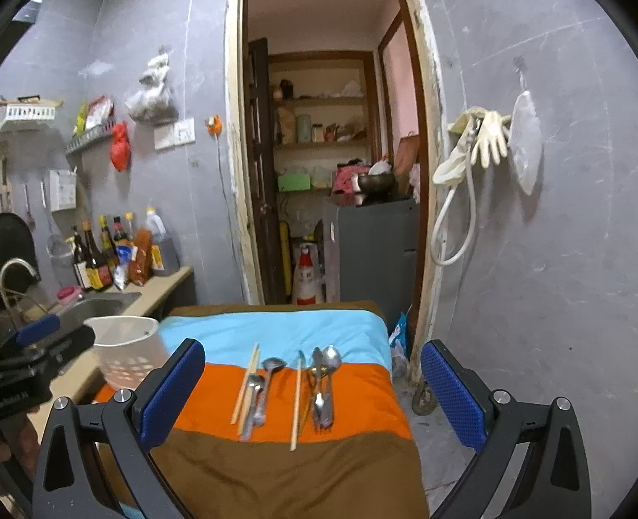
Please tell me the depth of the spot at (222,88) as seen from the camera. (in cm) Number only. 70.7
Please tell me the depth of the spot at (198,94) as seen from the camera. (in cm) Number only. 70.5
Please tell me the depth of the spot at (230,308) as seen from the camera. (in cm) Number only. 57.0
